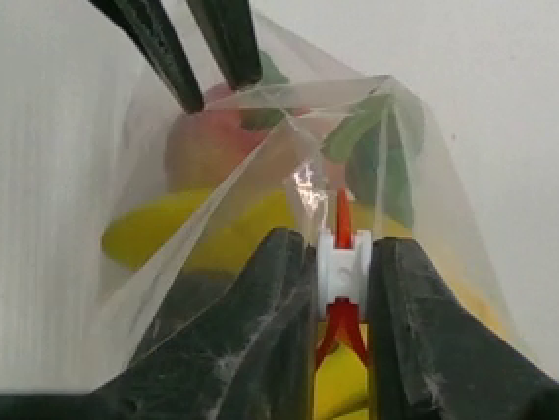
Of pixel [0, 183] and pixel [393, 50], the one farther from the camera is pixel [393, 50].
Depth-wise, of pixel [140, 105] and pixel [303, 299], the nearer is pixel [303, 299].
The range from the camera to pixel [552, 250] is 49 cm.
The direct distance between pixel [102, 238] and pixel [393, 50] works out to 20 cm.
